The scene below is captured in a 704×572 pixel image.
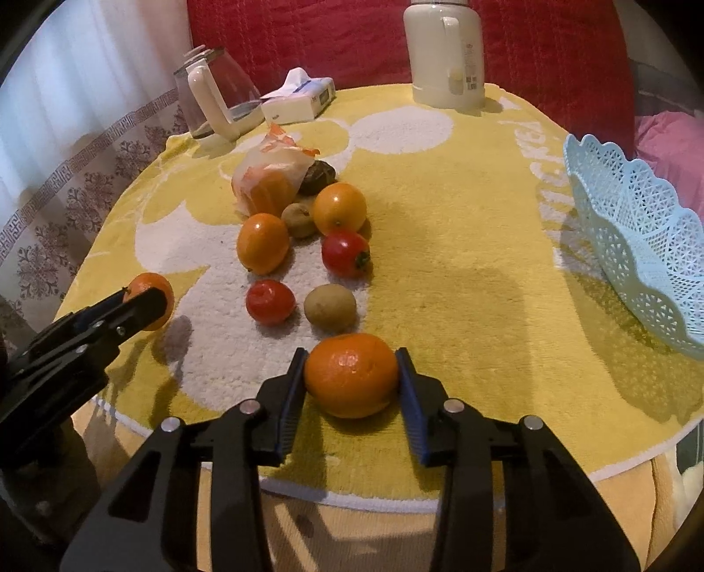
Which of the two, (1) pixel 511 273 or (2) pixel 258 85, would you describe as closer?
(1) pixel 511 273

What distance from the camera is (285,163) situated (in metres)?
0.192

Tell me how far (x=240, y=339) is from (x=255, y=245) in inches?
2.40

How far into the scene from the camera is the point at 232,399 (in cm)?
13.1

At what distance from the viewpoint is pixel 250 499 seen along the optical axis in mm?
43

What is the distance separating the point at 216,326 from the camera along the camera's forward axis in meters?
0.167

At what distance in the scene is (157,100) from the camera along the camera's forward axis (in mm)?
563

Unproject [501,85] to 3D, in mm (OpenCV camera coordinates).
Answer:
(496, -659, 586)

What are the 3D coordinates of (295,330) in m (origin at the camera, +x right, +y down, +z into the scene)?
(-0.031, 0.025, 0.154)

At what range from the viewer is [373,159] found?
254 millimetres

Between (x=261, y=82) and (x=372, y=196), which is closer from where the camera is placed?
(x=372, y=196)

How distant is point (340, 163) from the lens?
0.856 ft

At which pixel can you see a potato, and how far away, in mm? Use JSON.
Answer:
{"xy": [330, 306], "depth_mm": 137}

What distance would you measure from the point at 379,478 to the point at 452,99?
44.8 centimetres

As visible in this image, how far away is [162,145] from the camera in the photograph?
644 millimetres

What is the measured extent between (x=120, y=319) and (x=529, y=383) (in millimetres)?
214

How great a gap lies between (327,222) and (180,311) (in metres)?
0.133

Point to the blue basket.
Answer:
[638, 246]
